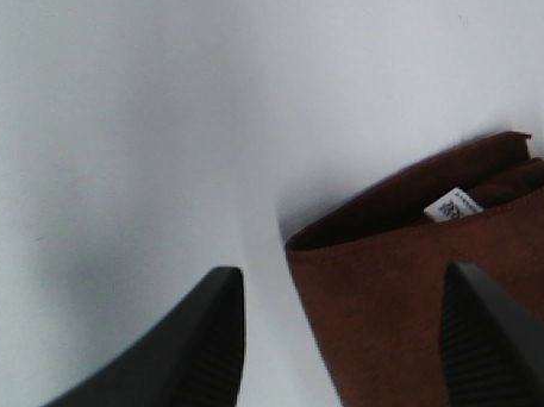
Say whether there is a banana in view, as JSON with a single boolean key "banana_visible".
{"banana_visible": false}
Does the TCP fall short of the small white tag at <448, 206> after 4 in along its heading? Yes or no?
Yes
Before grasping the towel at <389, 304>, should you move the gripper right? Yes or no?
Yes
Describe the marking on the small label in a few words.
dark print on white
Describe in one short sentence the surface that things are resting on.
The surface is plain, smooth and pale grey or white.
